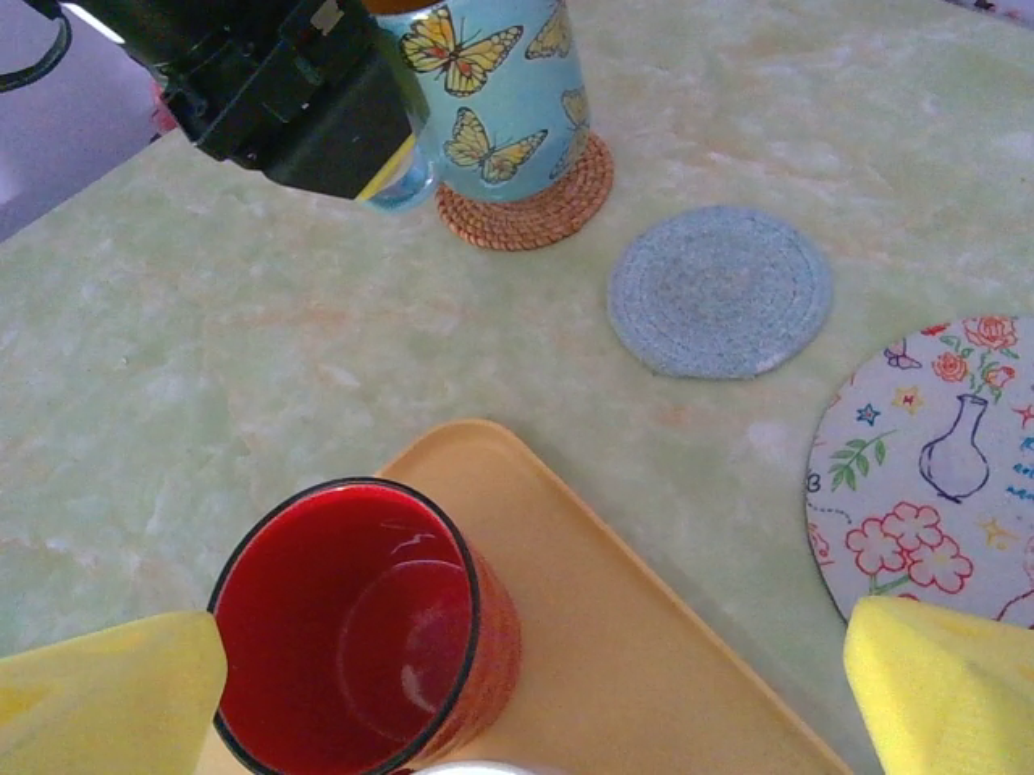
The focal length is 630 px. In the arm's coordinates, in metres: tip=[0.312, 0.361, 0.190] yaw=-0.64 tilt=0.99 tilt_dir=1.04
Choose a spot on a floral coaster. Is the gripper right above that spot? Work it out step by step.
Floral coaster: at (937, 469)
Where the gripper would land: (616, 716)
Gap right in the image ≈ 0.141 m
Gap up in the image ≈ 0.087 m
Image right, in the arm's axes = (cos(yaw), sin(yaw)) = (cos(-0.64), sin(-0.64)) = (0.802, -0.597)
Image up, in the arm's axes = (-sin(yaw), cos(yaw)) = (0.597, 0.802)
Move = gap right * image right + gap up * image up = 0.141 * (0.802, -0.597) + 0.087 * (0.597, 0.802) = (0.165, -0.014) m
Target = tip + move = (0.312, 0.361) + (0.165, -0.014) = (0.477, 0.347) m
Distance to move = sqrt(0.165^2 + (-0.014)^2) = 0.166 m
Lined up (within 0.02 m)? 0.166 >= 0.02, so no
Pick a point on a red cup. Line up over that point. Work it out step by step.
Red cup: at (348, 620)
Where the gripper would land: (616, 716)
Gap right in the image ≈ -0.107 m
Gap up in the image ≈ 0.038 m
Image right, in the arm's axes = (cos(yaw), sin(yaw)) = (cos(-0.64), sin(-0.64)) = (0.802, -0.597)
Image up, in the arm's axes = (-sin(yaw), cos(yaw)) = (0.597, 0.802)
Move = gap right * image right + gap up * image up = -0.107 * (0.802, -0.597) + 0.038 * (0.597, 0.802) = (-0.063, 0.094) m
Target = tip + move = (0.312, 0.361) + (-0.063, 0.094) = (0.249, 0.455) m
Distance to move = sqrt((-0.063)^2 + 0.094^2) = 0.113 m
Lined up before the move (within 0.02 m)? 0.113 >= 0.02, so no
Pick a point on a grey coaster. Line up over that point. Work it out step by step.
Grey coaster: at (719, 291)
Where the gripper would land: (616, 716)
Gap right in the image ≈ 0.070 m
Gap up in the image ≈ 0.187 m
Image right, in the arm's axes = (cos(yaw), sin(yaw)) = (cos(-0.64), sin(-0.64)) = (0.802, -0.597)
Image up, in the arm's axes = (-sin(yaw), cos(yaw)) = (0.597, 0.802)
Move = gap right * image right + gap up * image up = 0.070 * (0.802, -0.597) + 0.187 * (0.597, 0.802) = (0.168, 0.108) m
Target = tip + move = (0.312, 0.361) + (0.168, 0.108) = (0.480, 0.469) m
Distance to move = sqrt(0.168^2 + 0.108^2) = 0.200 m
Lined up before the move (within 0.02 m)? 0.200 >= 0.02, so no
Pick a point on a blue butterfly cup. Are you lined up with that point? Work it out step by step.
Blue butterfly cup: at (503, 97)
Where the gripper would land: (616, 716)
Gap right in the image ≈ -0.017 m
Gap up in the image ≈ 0.218 m
Image right, in the arm's axes = (cos(yaw), sin(yaw)) = (cos(-0.64), sin(-0.64)) = (0.802, -0.597)
Image up, in the arm's axes = (-sin(yaw), cos(yaw)) = (0.597, 0.802)
Move = gap right * image right + gap up * image up = -0.017 * (0.802, -0.597) + 0.218 * (0.597, 0.802) = (0.117, 0.185) m
Target = tip + move = (0.312, 0.361) + (0.117, 0.185) = (0.429, 0.546) m
Distance to move = sqrt(0.117^2 + 0.185^2) = 0.219 m
Lined up (within 0.02 m)? 0.219 >= 0.02, so no
